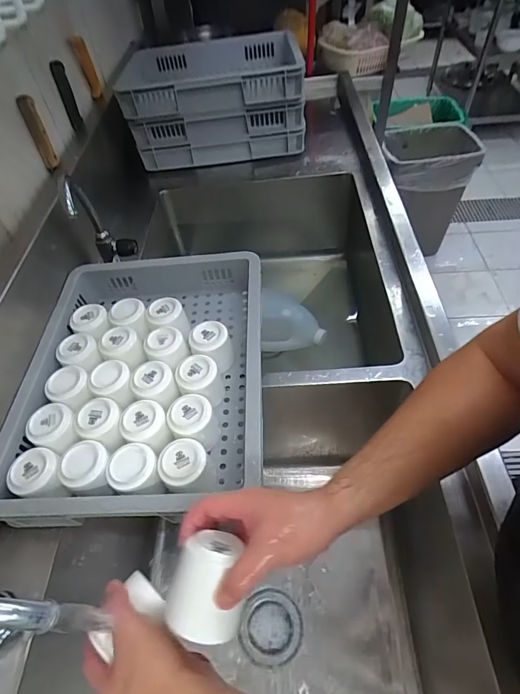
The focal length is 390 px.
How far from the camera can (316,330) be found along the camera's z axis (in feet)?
2.869

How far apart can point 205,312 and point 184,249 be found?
0.494m

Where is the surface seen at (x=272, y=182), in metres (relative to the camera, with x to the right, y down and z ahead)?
(0.033, -0.428, 1.025)

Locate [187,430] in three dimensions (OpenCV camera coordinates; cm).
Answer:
(-9.6, 11.1, 52.2)

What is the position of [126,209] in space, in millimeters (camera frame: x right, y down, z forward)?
(-351, -360, 1034)

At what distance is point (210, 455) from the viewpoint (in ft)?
1.835

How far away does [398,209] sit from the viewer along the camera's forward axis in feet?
2.784

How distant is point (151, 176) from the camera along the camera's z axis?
3.560ft

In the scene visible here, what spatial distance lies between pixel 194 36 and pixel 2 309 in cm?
130.2

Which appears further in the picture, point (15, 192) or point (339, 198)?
point (339, 198)

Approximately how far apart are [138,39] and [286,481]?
144.1 centimetres

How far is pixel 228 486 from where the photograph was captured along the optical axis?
54.2cm

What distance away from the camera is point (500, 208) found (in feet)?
7.369

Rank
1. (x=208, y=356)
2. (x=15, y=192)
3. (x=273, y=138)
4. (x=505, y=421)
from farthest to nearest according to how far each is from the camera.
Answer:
(x=273, y=138) → (x=15, y=192) → (x=208, y=356) → (x=505, y=421)

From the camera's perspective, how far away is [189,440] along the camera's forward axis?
20.10 inches

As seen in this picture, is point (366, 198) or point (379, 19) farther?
point (379, 19)

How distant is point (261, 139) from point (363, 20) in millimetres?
704

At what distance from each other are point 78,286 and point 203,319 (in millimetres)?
251

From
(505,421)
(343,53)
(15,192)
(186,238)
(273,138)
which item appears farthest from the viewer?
(343,53)

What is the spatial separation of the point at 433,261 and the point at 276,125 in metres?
1.317

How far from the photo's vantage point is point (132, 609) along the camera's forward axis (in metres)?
0.383

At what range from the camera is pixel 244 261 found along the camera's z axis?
0.714 metres

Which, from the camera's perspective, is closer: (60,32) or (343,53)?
(60,32)
